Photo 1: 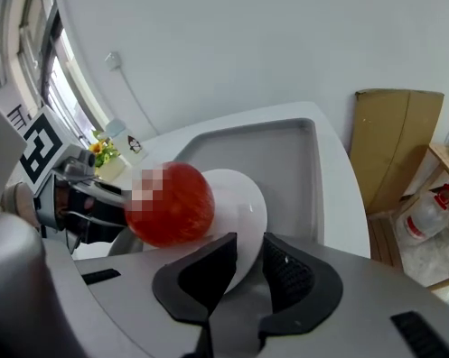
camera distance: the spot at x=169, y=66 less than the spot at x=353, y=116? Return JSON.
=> {"answer": false}
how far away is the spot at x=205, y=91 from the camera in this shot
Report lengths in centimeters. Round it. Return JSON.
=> {"answer_cm": 53}
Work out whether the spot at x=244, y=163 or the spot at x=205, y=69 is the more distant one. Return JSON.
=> {"answer": "spot at x=205, y=69"}
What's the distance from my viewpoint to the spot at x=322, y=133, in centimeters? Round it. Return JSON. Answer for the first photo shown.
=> {"answer_cm": 20}
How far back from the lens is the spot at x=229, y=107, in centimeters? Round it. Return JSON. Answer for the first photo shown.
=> {"answer_cm": 55}
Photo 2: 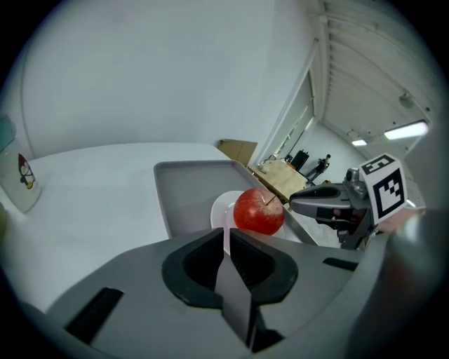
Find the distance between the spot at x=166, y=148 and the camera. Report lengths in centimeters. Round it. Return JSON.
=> {"answer_cm": 34}
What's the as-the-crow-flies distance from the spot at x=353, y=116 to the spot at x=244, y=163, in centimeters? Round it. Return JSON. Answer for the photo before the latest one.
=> {"answer_cm": 59}
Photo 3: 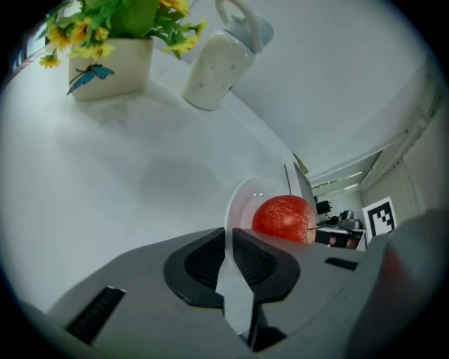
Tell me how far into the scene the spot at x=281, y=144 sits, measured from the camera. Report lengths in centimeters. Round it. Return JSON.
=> {"answer_cm": 48}
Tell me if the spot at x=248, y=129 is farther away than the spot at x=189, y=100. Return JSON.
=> {"answer": true}
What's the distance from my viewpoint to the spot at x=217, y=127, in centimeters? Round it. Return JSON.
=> {"answer_cm": 19}
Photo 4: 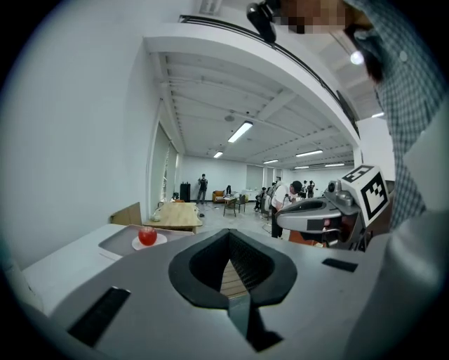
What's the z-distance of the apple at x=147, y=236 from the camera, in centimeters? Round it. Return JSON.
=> {"answer_cm": 32}
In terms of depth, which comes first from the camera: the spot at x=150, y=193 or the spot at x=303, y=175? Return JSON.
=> {"answer": "spot at x=150, y=193"}
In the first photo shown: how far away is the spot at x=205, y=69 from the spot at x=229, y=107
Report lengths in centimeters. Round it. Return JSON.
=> {"answer_cm": 19}
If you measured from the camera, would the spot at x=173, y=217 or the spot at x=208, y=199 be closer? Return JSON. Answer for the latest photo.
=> {"answer": "spot at x=173, y=217"}
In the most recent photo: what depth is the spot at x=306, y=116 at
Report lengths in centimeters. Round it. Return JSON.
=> {"answer_cm": 181}
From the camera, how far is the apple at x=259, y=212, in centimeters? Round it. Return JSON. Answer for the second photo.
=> {"answer_cm": 13}
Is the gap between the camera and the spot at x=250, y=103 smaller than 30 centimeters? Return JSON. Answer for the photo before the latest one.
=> {"answer": false}
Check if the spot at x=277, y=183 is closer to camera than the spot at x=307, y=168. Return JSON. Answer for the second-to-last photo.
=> {"answer": true}
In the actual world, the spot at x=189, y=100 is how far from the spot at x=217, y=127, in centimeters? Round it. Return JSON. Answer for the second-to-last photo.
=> {"answer_cm": 7}
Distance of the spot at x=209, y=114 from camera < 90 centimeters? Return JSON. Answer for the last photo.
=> {"answer": false}
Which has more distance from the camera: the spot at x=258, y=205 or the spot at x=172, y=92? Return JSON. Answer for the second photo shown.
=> {"answer": "spot at x=172, y=92"}
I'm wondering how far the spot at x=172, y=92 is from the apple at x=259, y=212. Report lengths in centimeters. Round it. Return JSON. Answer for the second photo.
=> {"answer_cm": 55}
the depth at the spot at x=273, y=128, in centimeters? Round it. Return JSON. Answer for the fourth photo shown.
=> {"answer_cm": 261}
